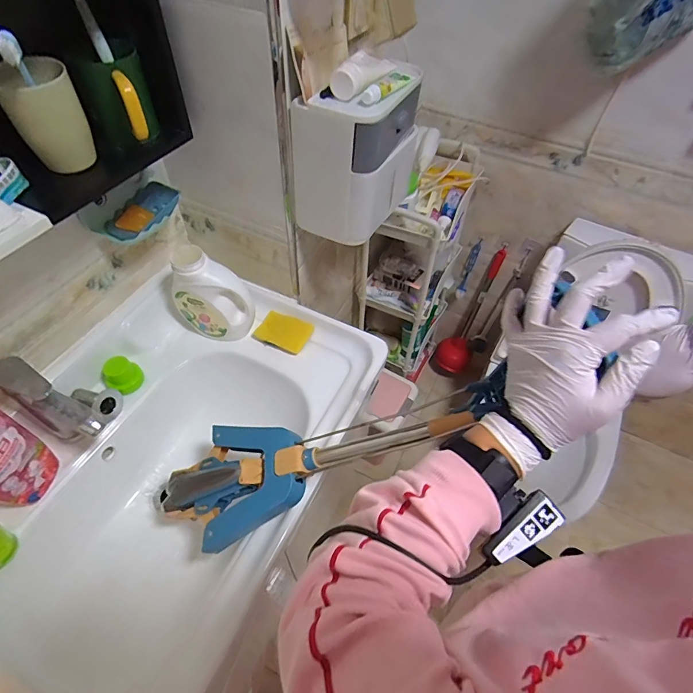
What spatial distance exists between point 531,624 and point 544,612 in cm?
2.2

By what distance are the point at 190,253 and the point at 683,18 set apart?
0.935 metres

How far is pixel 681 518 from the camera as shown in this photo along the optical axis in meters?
1.398

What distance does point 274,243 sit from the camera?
0.746 metres

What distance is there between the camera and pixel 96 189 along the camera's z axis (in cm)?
56.5

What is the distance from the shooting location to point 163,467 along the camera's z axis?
0.798 metres

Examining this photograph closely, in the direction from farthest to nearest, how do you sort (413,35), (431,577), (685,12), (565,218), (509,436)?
(565,218), (413,35), (685,12), (509,436), (431,577)

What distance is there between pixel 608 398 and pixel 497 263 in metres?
1.076

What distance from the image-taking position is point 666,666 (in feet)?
0.653

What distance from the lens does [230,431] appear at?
2.171ft

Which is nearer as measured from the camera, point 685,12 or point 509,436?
point 509,436

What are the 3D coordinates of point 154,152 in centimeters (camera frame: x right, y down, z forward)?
(-28.2, -28.4, 59.3)

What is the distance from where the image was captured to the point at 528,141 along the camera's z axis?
3.363 feet

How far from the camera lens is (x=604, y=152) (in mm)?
974

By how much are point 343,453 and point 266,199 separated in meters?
0.435

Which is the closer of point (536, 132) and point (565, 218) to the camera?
point (536, 132)

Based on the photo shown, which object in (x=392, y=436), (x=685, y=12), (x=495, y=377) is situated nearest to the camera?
(x=495, y=377)

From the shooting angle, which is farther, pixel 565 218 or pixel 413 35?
pixel 565 218

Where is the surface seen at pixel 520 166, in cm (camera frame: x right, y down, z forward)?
(46.5, -48.3, 108.4)

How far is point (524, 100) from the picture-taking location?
0.939m

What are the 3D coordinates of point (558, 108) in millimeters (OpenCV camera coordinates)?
(479, -538, 915)

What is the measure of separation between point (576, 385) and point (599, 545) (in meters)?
1.458

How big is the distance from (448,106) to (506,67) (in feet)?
0.540
